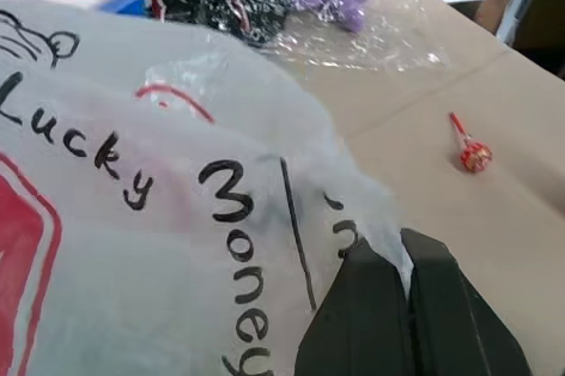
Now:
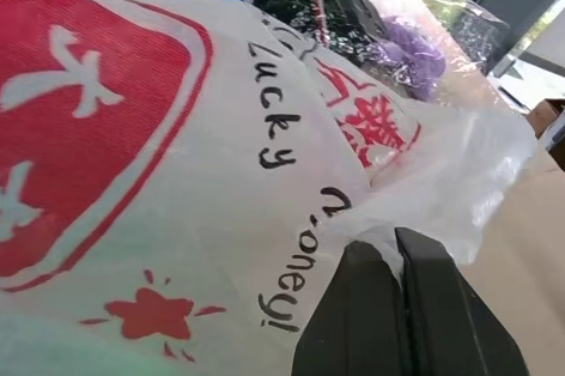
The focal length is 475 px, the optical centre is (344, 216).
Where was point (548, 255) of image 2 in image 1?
[513, 137]
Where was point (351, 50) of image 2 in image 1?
[267, 9]
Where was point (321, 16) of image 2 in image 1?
out of view
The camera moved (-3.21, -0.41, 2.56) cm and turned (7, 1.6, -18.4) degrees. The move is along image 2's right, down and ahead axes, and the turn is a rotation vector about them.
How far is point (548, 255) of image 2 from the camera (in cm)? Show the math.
Same point in image 1: (513, 137)
Lens distortion: small
Corrected for the turn = (513, 137) rotated by (-7, -1.6, 18.4) degrees = (504, 249)
Parallax in x = 504 - 548 = -44 px
Pixels from centre = 504 - 344 = 160 px
Depth = (focal length · move right - pixels from centre · move ahead) / parallax = (475 · (-3.21) - 160 · 2.56) / (-44) = (-1524.75 - 409.6) / (-44) = -1934.35 / (-44) = 44.0 cm
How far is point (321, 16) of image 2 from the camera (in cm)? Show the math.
Same point in image 1: out of view, so can't triangulate
Depth by eye ≈ 40.3 cm
